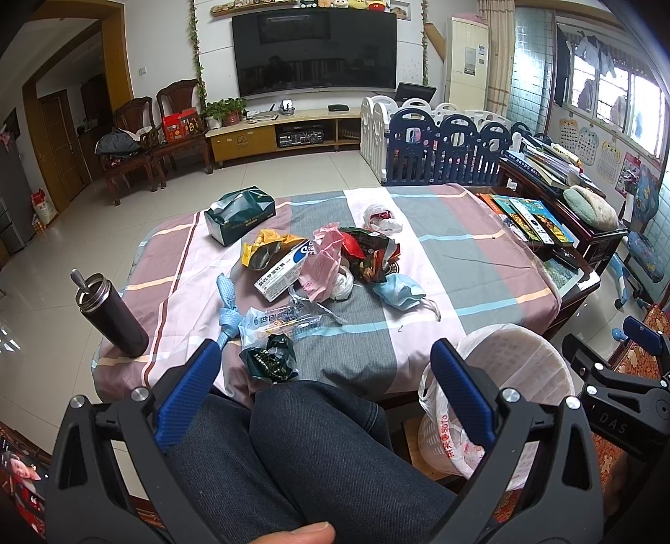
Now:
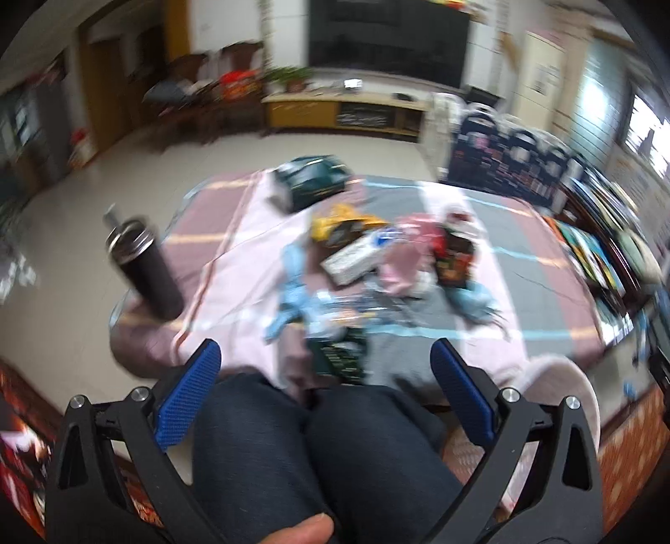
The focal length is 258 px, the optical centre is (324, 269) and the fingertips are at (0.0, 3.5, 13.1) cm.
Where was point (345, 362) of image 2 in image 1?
[273, 364]
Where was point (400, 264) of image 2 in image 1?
[314, 273]
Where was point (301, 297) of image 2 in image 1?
[236, 317]
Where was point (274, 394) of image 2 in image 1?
[227, 402]
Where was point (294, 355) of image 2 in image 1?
[235, 366]
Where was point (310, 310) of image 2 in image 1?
[244, 327]
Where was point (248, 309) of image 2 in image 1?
[196, 335]
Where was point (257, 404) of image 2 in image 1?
[215, 412]
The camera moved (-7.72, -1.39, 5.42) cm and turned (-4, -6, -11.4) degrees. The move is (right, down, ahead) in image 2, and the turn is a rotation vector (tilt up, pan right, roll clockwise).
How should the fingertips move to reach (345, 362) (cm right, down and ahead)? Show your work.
Same point in image 1: (273, 364)
Lens distortion: too large to triangulate
Depth by eye ≈ 27.7 cm
Right of the camera ≈ 2.4 cm
Down from the camera ≈ 10.5 cm
From the fingertips = (right, down, depth) - fingertips = (2.4, 10.5, 27.7) - (0.0, 3.5, 13.1) = (2.4, 7.0, 14.6) cm
Between the fingers? no
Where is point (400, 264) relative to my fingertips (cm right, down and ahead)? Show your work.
Same point in image 1: (314, 273)
Lens distortion: small
With the camera's turn undone = (314, 273) rotated by (4, 6, 11.4) degrees = (342, 256)
Disparity in x = 342 - 400 = -58 px
Pixels from centre = 342 - 324 = 18 px
Depth = (focal length · move right - pixels from centre · move ahead) / disparity = (258 · (-7.72) - 18 · 5.42) / (-58) = (-1991.76 - 97.56) / (-58) = -2089.32 / (-58) = 36.0 cm
Right of the camera ≈ 10.9 cm
Down from the camera ≈ -0.7 cm
From the fingertips = (right, down, depth) - fingertips = (10.9, -0.7, 36.0) - (0.0, 3.5, 13.1) = (10.9, -4.2, 22.9) cm
Between the fingers? no
